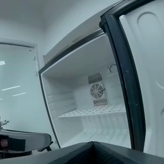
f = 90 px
Input: What distance separates point <88, 46> from point <131, 91>? (in metres) Number only.
Output: 0.205
Input: Need depth of point <127, 99> from the camera. (in metres) Number only.
Output: 0.164
Input: For this image, determine the depth of point <96, 107>. (in metres) Number only.
Output: 0.481
Input: What distance is there between point <45, 56> and point <96, 107>? (in metres) Number only.
Output: 1.867
Input: Please report the distance between the lens and point <99, 60>. (in metres) Number only.
Output: 0.415
Input: Does point <45, 56> appear closer to the camera than point <88, 46> in this picture?
Output: no
